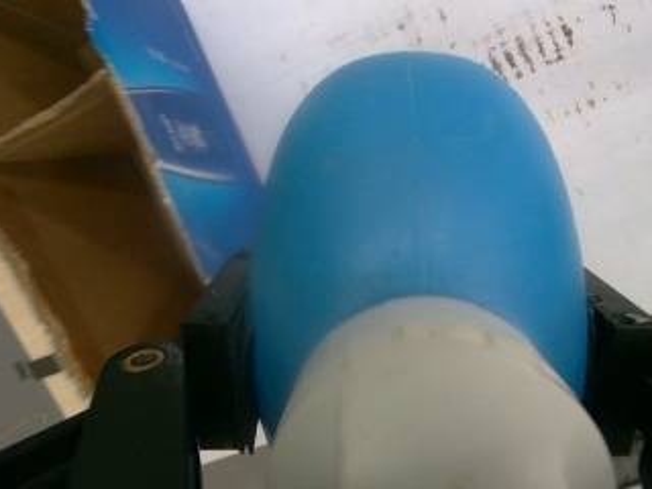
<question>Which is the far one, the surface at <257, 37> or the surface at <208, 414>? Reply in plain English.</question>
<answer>The surface at <257, 37> is farther.</answer>
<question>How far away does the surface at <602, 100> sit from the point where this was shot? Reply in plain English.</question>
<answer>I'd estimate 32.7 cm.</answer>
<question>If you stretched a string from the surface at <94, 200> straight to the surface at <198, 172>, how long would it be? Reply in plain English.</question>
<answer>Around 10.1 cm.</answer>
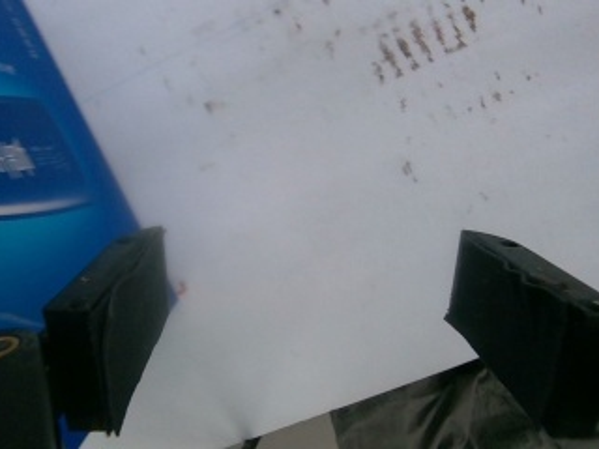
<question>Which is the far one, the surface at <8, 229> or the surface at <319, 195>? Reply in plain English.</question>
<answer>The surface at <319, 195> is farther.</answer>
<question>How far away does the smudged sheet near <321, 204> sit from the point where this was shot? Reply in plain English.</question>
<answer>I'd estimate 29.5 cm.</answer>
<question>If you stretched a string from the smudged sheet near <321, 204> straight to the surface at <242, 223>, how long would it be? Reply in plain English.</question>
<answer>Around 5.9 cm.</answer>
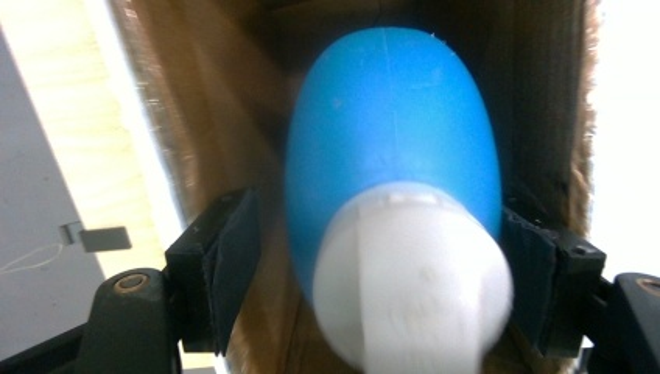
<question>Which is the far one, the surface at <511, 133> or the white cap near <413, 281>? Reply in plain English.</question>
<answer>The surface at <511, 133> is farther.</answer>
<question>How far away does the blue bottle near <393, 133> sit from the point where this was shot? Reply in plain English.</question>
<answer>I'd estimate 6.9 cm.</answer>
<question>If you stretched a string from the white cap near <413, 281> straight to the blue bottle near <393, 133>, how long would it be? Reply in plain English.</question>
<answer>Around 3.0 cm.</answer>
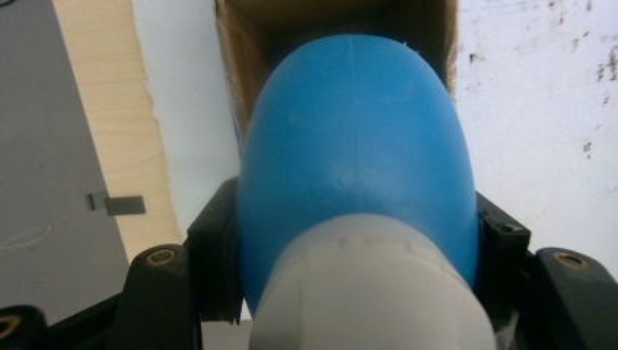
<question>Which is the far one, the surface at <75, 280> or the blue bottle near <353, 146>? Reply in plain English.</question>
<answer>The surface at <75, 280> is farther.</answer>
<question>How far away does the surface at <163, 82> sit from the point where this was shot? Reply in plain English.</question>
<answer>I'd estimate 30.3 cm.</answer>
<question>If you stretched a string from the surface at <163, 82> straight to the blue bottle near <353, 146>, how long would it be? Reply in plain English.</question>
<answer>Around 28.9 cm.</answer>
